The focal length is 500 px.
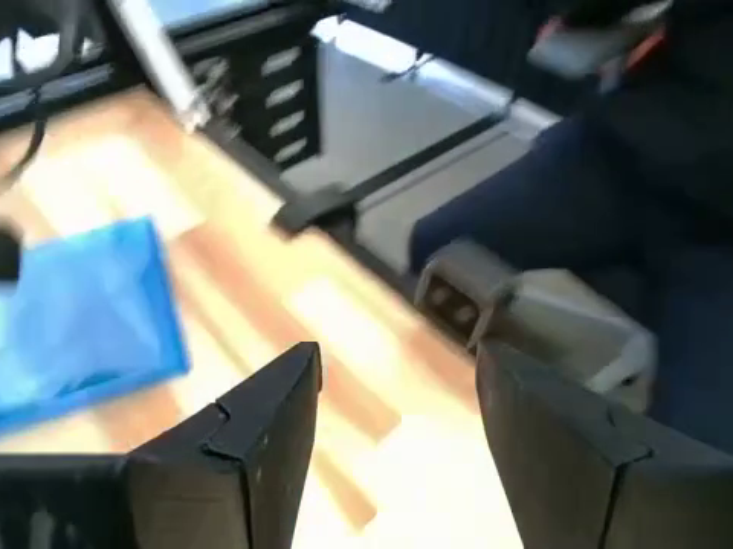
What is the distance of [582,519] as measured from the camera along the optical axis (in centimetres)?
6.5

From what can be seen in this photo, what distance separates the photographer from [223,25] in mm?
554

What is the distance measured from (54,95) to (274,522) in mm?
582

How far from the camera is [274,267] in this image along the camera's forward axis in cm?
36.5

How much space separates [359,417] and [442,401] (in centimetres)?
4.9

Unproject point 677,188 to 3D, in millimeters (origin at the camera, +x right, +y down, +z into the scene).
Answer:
(260, -72, 417)

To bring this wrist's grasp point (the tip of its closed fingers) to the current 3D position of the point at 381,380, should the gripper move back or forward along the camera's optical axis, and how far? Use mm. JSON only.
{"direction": "forward", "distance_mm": 191}

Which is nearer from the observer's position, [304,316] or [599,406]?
[599,406]

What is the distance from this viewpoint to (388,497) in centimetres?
25.1

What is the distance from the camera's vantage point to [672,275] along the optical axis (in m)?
0.425

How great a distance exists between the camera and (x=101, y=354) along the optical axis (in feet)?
1.007

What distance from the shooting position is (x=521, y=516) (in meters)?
0.084

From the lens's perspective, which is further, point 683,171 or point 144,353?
point 683,171

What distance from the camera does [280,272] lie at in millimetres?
363

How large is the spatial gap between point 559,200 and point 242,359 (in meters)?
0.338

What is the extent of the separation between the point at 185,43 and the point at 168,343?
363 millimetres

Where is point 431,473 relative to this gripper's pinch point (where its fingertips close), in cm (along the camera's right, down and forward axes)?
(2.6, 8.5, 15.1)

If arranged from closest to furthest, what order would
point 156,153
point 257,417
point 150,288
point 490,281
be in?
point 257,417
point 490,281
point 150,288
point 156,153

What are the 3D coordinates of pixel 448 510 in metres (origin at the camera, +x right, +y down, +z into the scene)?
(0.041, 0.119, 0.248)

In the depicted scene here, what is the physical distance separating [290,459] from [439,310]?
0.239m

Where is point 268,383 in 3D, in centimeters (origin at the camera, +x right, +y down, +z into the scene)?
(-1.6, 1.8, 8.2)

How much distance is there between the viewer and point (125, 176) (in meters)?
0.442

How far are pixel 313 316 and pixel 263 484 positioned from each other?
0.882 ft

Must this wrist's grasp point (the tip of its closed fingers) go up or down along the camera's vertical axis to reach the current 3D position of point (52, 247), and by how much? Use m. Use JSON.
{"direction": "up", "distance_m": 0.041}

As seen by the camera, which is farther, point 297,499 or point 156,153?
point 156,153

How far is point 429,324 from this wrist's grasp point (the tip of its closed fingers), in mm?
223

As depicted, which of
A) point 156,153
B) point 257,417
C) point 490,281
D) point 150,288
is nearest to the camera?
point 257,417
